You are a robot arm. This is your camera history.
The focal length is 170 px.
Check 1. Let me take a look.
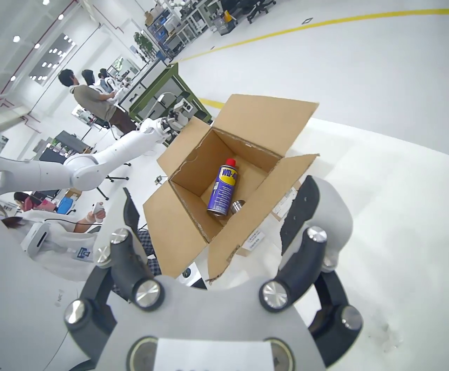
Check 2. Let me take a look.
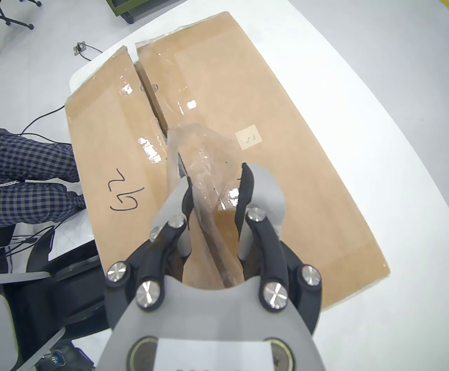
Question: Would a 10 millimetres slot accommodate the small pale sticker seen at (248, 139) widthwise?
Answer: no

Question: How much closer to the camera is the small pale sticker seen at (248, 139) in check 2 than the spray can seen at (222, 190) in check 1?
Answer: 375 millimetres

